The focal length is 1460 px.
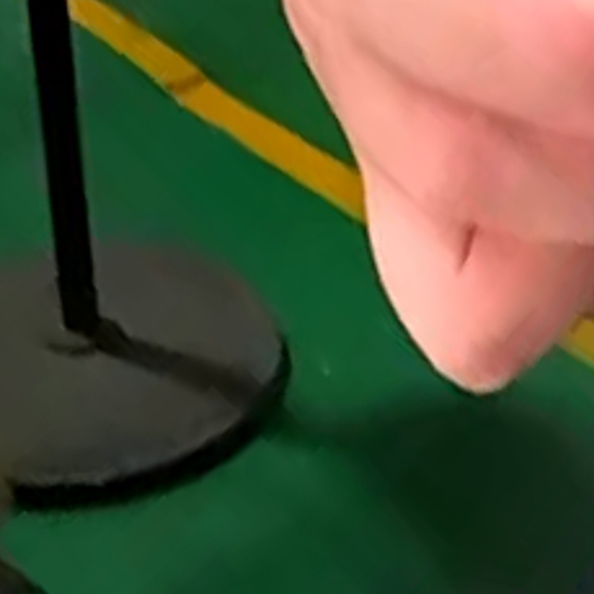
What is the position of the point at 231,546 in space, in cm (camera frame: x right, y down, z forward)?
(-6.7, 25.7, 157.2)

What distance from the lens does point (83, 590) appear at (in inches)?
58.26

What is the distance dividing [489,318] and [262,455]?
4.737 feet

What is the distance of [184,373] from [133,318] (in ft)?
0.449

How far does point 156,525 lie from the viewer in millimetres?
1534

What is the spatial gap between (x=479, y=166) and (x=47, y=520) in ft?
4.516

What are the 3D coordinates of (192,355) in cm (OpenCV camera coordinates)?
(-12.9, 7.1, 186.2)

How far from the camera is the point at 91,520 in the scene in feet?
4.939

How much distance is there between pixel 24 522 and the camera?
4.854 feet

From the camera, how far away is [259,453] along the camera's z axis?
1.613 m

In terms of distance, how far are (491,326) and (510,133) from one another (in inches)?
1.30

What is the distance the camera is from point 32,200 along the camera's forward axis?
2.619 meters

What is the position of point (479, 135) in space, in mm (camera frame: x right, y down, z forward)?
(20, -17, 155)

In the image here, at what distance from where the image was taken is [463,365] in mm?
184

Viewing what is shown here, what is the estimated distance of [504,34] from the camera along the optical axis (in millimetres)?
136

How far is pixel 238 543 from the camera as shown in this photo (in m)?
1.578
